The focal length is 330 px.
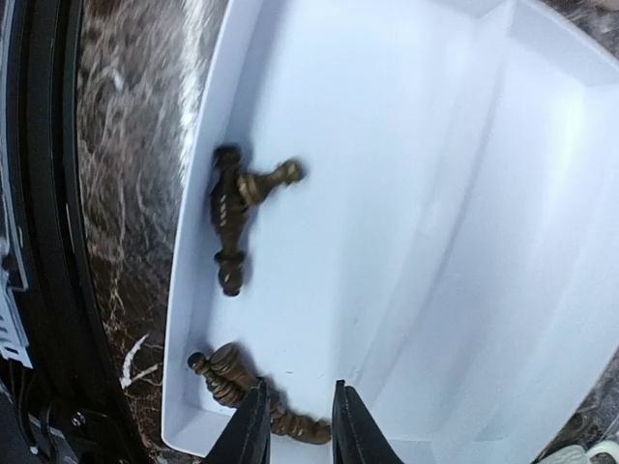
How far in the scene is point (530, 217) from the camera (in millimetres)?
149

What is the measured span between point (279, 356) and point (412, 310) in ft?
0.248

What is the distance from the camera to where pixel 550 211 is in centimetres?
14.7

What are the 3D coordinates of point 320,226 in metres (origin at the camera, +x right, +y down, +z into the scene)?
(0.009, -0.003, 0.151)

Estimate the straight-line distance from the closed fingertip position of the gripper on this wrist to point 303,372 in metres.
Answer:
0.086

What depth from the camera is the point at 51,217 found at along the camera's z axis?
5.99 inches

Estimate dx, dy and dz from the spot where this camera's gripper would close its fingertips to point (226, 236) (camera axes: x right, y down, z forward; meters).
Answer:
(-0.032, -0.050, 0.047)

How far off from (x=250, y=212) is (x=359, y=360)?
100mm

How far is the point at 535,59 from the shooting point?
12.5 centimetres

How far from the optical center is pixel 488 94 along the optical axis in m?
0.132

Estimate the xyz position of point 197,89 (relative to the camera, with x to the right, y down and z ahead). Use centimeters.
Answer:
(-4.7, -6.5, 13.6)

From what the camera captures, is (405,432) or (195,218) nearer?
(195,218)

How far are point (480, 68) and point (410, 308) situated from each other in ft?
0.413

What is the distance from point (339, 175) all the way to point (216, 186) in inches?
2.12

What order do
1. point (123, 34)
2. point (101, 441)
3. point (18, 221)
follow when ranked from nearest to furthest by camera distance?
point (123, 34), point (18, 221), point (101, 441)

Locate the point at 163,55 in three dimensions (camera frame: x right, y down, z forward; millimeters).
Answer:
(-64, -83, 131)

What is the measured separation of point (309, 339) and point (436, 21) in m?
0.171

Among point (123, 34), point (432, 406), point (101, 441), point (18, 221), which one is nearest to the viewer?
point (123, 34)

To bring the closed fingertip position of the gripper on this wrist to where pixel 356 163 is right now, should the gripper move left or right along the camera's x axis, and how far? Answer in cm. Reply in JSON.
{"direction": "right", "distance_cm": 2.4}

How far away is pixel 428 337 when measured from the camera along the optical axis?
0.169 m

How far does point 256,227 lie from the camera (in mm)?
152

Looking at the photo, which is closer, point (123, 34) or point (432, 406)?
point (123, 34)

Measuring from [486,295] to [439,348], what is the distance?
0.133ft

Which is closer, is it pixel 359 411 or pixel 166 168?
pixel 359 411

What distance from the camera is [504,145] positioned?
0.455 ft

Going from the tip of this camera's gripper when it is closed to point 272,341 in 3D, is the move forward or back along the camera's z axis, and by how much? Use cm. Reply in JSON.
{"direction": "forward", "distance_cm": 7.6}

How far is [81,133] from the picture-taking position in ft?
0.460
